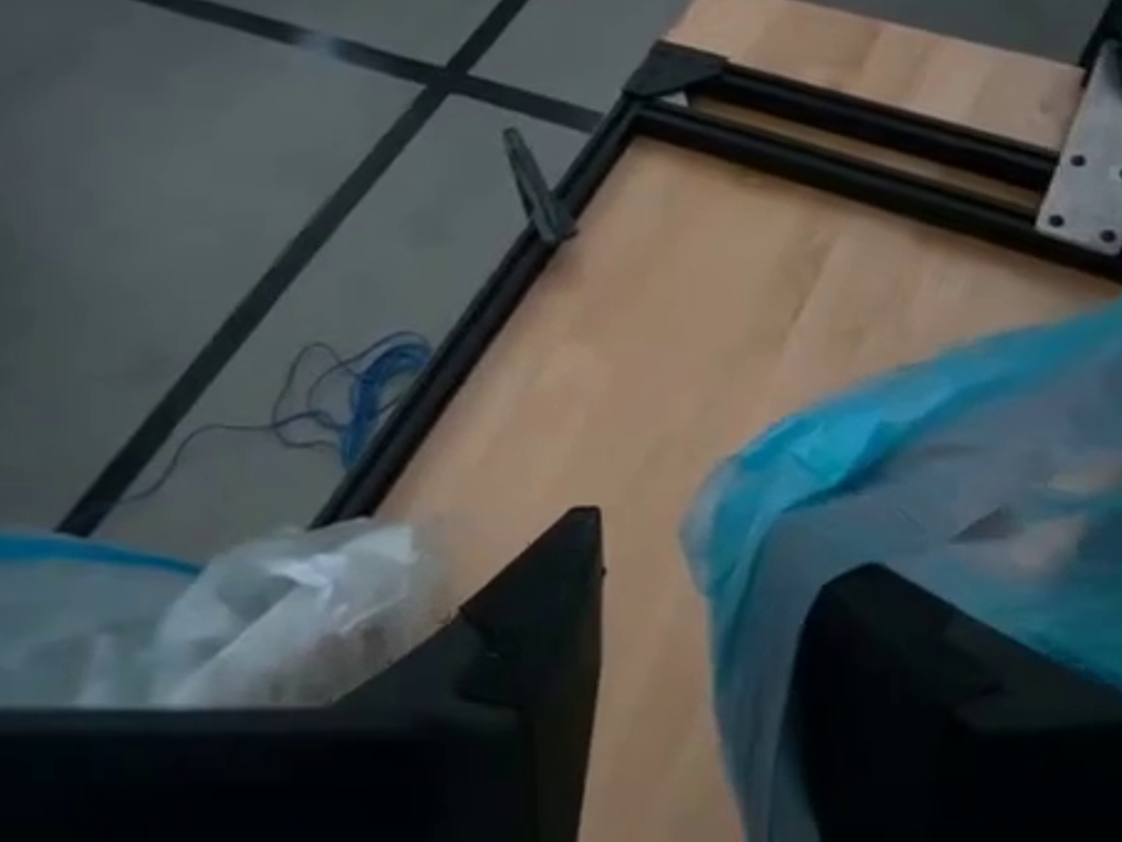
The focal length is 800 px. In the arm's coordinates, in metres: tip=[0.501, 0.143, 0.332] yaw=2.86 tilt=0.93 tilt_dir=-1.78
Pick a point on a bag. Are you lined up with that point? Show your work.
Bag: at (11, 620)
Going straight down, the gripper lands at: (702, 811)
Error right in the picture ≈ -0.333 m
Error up in the picture ≈ 0.080 m
Picture right, in the arm's axes = (cos(yaw), sin(yaw)) = (cos(2.86), sin(2.86)) = (-0.961, 0.278)
Picture up, in the arm's axes = (-sin(yaw), cos(yaw)) = (-0.278, -0.961)
Move = error right · picture right + error up · picture up = -0.333 · (-0.961, 0.278) + 0.080 · (-0.278, -0.961) = (0.298, -0.169) m
Target = tip + move = (0.501, 0.143) + (0.298, -0.169) = (0.799, -0.026) m
Length of the move = √(0.298² + (-0.169)²) = 0.343 m
Lined up (within 0.02 m)? 0.343 ≥ 0.02, so no
